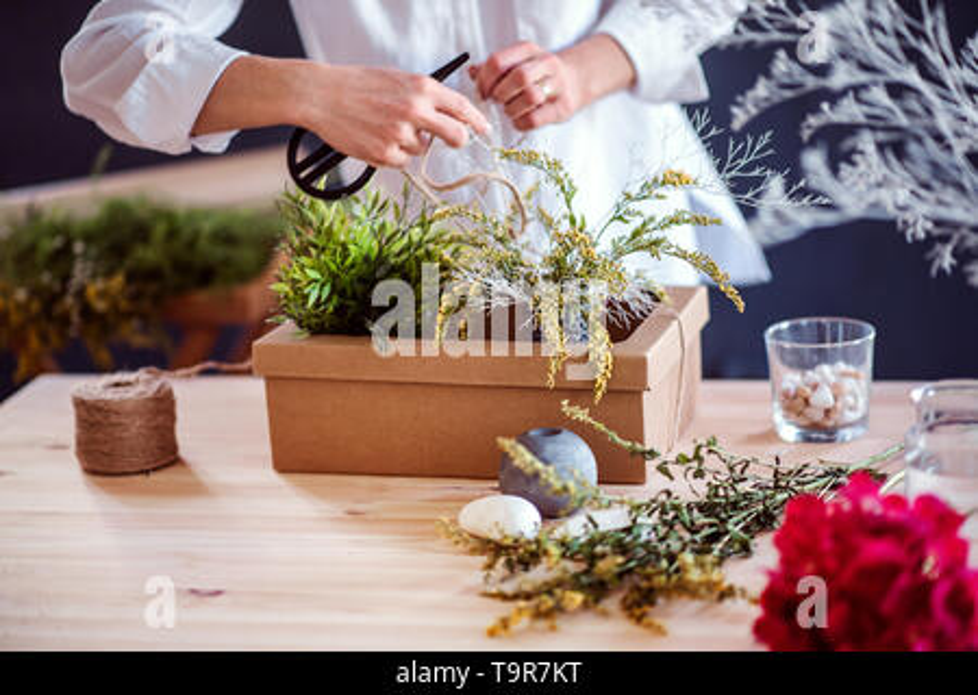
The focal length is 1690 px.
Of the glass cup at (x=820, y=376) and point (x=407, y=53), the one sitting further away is point (x=407, y=53).
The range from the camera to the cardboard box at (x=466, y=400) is 1.28 meters.
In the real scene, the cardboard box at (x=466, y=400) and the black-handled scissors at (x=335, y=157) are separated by 0.23 meters, point to point.
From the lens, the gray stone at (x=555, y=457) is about 1.18 meters away.
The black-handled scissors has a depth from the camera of 1.35 meters.
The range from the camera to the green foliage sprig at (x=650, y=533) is 1.13 meters.
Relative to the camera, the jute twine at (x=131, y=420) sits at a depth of 1.31 meters.
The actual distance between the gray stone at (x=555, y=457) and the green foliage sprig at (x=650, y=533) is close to 0.09 meters.
